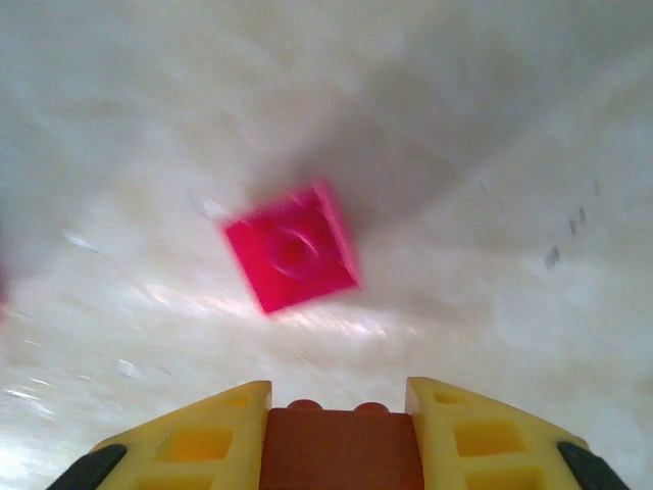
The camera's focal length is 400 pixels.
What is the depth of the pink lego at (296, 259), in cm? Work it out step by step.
Real span ~ 3.1 cm
Edges: (273, 201), (313, 299)
Span in the image = sqrt((313 - 273)**2 + (299 - 201)**2) = 106 px
Depth = focal length * real span / span in the image = 400 * 3.1 / 106 = 11.7 cm
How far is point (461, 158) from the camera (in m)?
0.122
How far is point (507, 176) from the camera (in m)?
0.123
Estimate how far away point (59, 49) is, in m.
0.123
